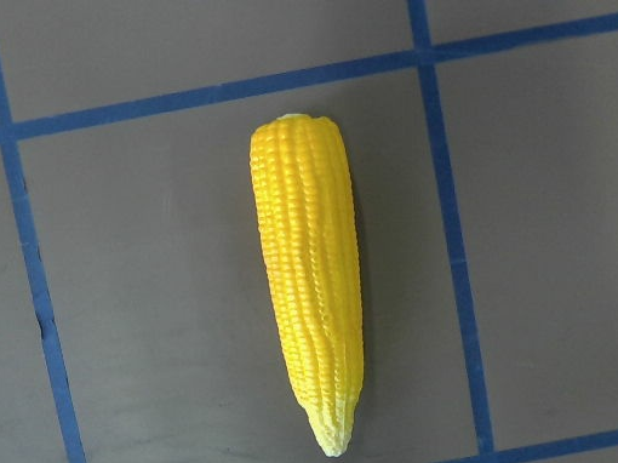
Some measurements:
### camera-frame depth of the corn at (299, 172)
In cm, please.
27.2 cm

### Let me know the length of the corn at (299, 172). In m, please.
0.180 m

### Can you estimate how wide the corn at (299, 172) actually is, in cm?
4.6 cm

